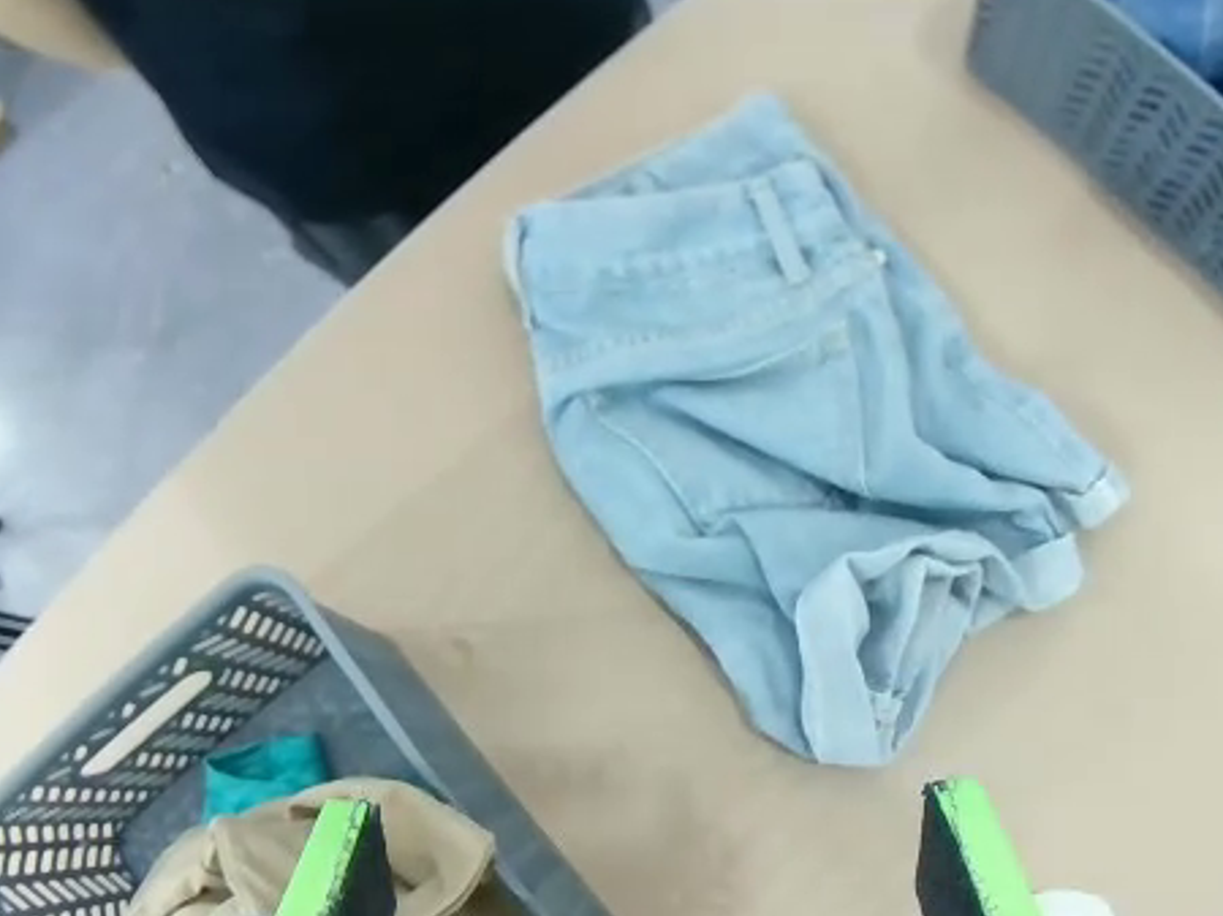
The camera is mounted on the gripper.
Distance of the teal garment @ 243,778 from the lens? (in mm) Number only.
458
Distance of the pale washed denim @ 781,425 from the lens? (in mm) Number only.
440
What's the pale washed denim @ 781,425's width? (in mm) Number only.
276
